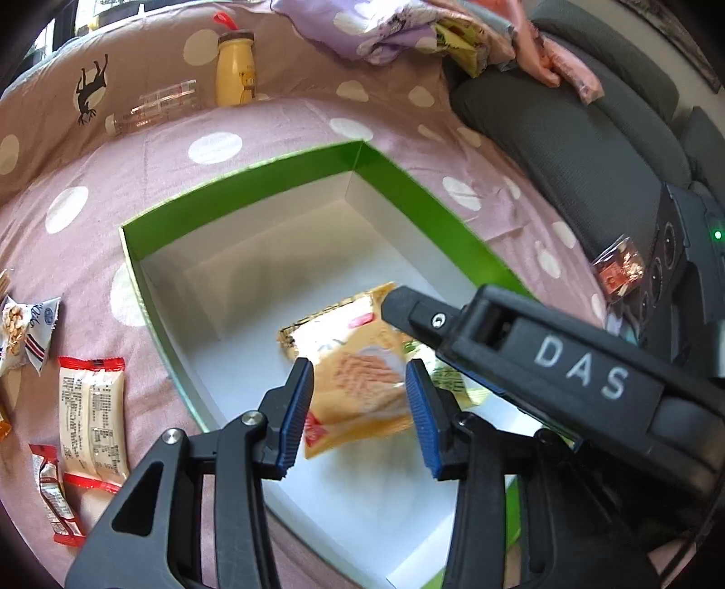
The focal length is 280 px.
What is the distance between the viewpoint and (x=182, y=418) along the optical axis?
0.14m

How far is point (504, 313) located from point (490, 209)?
396mm

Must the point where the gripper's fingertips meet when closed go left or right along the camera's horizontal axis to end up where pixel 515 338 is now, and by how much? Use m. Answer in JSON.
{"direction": "right", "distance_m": 0.035}

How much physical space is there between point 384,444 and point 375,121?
480 mm

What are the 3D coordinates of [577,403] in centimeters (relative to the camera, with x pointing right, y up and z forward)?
(4.3, -2.1, 4.0)

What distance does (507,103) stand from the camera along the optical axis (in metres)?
0.52

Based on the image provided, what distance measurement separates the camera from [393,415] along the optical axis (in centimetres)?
13.1

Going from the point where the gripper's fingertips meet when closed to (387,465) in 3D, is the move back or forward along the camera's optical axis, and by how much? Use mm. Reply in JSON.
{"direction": "forward", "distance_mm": 34}

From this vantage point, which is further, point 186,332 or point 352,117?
point 352,117

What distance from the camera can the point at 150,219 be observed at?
0.13m

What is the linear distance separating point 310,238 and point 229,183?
3.75 inches

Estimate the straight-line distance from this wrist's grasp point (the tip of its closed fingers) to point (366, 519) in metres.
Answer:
0.11

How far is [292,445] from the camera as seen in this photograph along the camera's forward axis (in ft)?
0.24

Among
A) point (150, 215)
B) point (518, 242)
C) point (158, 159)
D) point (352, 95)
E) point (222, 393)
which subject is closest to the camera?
point (150, 215)

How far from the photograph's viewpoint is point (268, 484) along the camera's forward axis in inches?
5.35

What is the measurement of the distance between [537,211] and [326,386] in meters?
0.56

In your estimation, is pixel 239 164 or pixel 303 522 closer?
pixel 303 522

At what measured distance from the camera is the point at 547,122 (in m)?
0.47

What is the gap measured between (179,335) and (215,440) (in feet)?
0.43

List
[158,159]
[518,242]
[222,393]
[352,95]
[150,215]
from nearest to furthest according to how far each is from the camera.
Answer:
[150,215] < [222,393] < [158,159] < [518,242] < [352,95]

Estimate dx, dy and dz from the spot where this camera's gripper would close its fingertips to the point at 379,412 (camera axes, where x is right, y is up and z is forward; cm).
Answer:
(0.8, -2.3, 0.0)

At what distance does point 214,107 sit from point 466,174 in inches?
17.23

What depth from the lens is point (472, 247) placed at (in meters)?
0.20

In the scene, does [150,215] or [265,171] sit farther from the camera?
[265,171]

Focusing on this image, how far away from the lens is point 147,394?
5.43 inches

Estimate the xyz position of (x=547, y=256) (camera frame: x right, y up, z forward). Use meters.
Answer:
(0.313, 0.069, 0.396)

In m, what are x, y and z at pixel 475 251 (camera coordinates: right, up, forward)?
(0.086, 0.034, 0.200)
